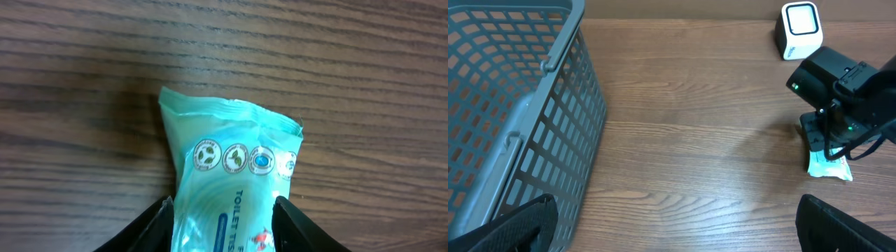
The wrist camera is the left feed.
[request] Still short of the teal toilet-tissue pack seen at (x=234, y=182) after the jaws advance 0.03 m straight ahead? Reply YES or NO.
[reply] NO
